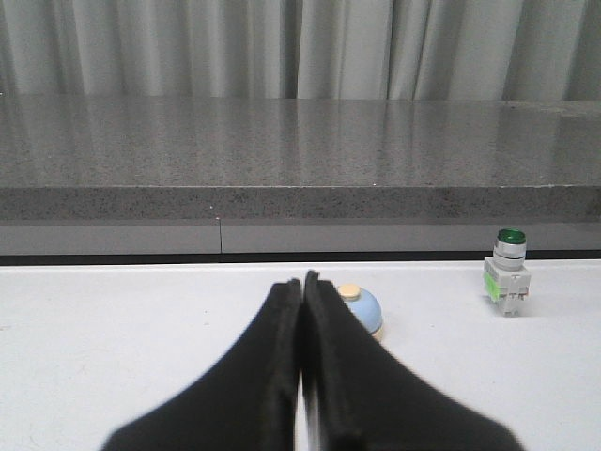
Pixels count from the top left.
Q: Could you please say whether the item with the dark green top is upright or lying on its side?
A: Upright
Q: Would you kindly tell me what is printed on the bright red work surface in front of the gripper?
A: The work surface in front of the gripper is actually white, not bright red.
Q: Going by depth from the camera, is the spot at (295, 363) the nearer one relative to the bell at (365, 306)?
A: Yes
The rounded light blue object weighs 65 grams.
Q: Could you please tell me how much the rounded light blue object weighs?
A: 65 grams
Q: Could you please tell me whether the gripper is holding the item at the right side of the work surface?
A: No, it isn't
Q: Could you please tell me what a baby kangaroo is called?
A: A baby kangaroo is called a joey.
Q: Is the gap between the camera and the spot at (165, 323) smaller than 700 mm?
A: Yes
